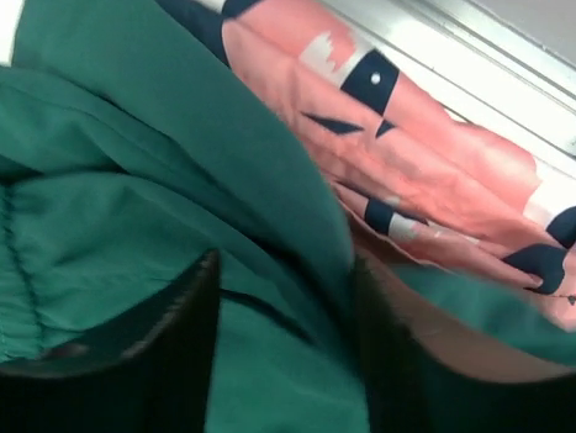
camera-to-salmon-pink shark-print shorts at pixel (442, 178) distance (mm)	194
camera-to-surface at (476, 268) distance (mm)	191
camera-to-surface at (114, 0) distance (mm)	187
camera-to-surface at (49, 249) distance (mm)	188
